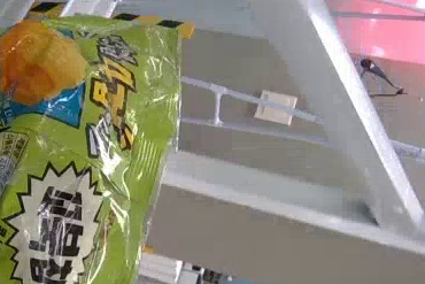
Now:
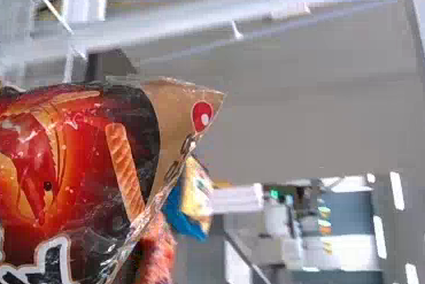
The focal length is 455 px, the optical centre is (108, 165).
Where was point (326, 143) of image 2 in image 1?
[259, 252]
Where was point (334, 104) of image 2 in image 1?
[281, 222]
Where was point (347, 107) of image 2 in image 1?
[291, 229]
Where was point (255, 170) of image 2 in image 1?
[183, 249]
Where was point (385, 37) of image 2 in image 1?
[350, 179]
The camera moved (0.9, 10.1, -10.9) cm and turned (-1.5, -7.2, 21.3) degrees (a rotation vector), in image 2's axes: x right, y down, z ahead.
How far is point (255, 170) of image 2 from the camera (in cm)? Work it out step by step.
Match in image 1: (183, 249)
Lens distortion: small
Corrected for the turn = (183, 249) rotated by (1.5, 7.2, -21.3) degrees = (266, 195)
Shift in y = 195 − 170 = 25 px
Pixels from centre = 195 − 165 = 30 px
Depth = (focal length × move down − pixels from centre × move ahead) ÷ shift = (455 × 10.1 − 30 × (-10.9)) ÷ 25 = (4595.5 − (-327)) ÷ 25 = 4922.5 ÷ 25 = 196.9 cm
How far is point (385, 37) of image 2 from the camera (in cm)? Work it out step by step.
Match in image 1: (350, 179)
Lens distortion: small
Corrected for the turn = (350, 179) rotated by (1.5, 7.2, -21.3) degrees = (413, 61)
Shift in x = 413 − 385 = 28 px
Pixels from centre = 413 − 108 = 305 px
Depth = (focal length × move right − pixels from centre × move ahead) ÷ shift = (455 × 0.9 − 305 × (-10.9)) ÷ 28 = (409.5 − (-3324.5)) ÷ 28 = 3734 ÷ 28 = 133.4 cm
